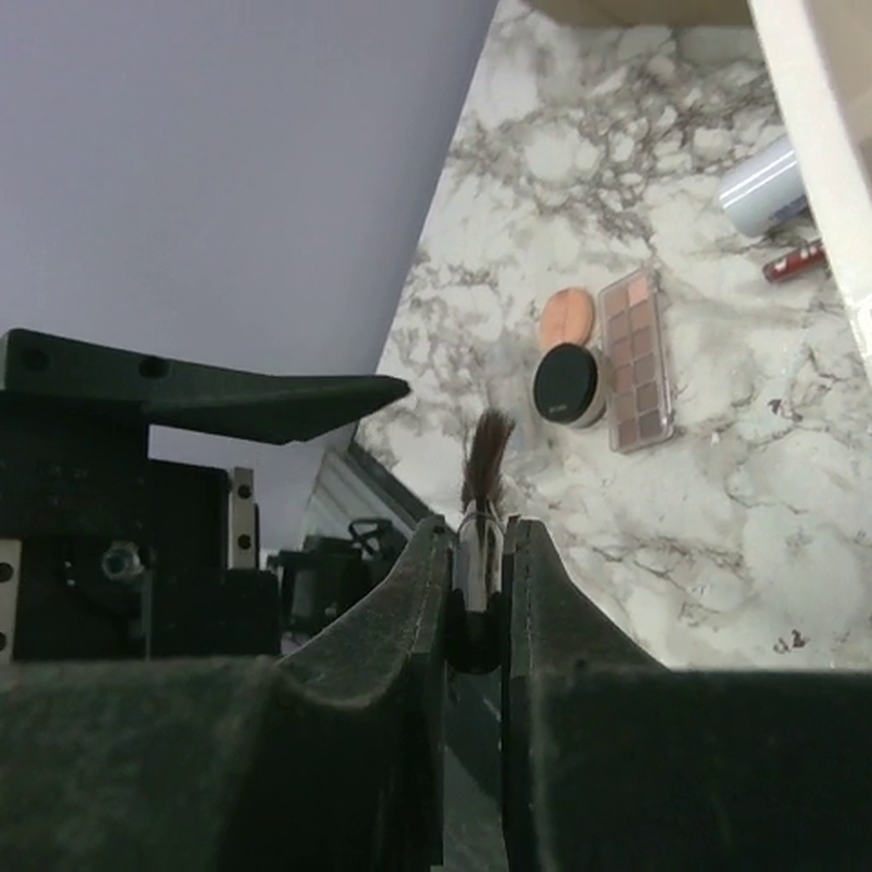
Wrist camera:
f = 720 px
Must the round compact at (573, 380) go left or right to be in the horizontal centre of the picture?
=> Left
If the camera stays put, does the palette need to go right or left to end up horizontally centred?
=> Left
